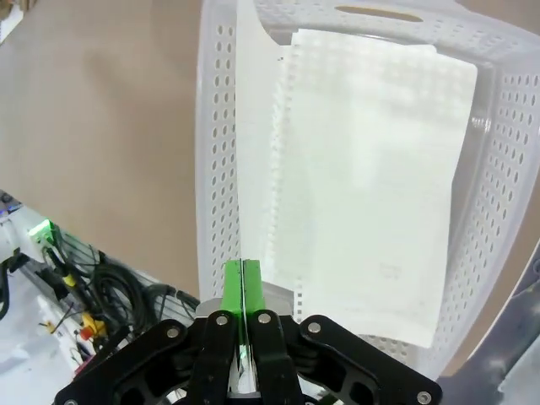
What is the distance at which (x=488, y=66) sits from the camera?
16.4 cm

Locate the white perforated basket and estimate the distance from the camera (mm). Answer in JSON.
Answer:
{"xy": [210, 168], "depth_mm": 214}

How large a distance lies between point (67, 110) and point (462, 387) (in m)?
1.935

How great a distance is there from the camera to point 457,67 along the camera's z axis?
0.574 feet

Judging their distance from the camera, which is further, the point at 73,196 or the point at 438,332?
the point at 73,196

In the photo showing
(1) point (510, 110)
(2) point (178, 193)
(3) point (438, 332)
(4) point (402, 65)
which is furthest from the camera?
(2) point (178, 193)

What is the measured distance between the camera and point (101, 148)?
34.5 cm

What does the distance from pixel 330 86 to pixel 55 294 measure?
1.051 meters

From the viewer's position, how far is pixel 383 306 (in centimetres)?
26.6

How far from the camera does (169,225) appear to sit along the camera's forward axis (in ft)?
1.125

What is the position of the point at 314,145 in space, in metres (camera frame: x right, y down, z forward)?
(0.035, -0.051, 0.240)

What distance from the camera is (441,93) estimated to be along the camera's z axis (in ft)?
0.614

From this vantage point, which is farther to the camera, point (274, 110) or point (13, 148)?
point (13, 148)

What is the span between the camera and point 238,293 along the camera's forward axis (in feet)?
0.396

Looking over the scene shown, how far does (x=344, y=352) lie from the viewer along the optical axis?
0.087 meters

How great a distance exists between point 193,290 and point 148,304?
1.230ft

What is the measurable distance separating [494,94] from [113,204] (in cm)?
43.1

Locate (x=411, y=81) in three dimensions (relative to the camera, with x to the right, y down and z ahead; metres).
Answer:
(0.102, -0.093, 0.193)
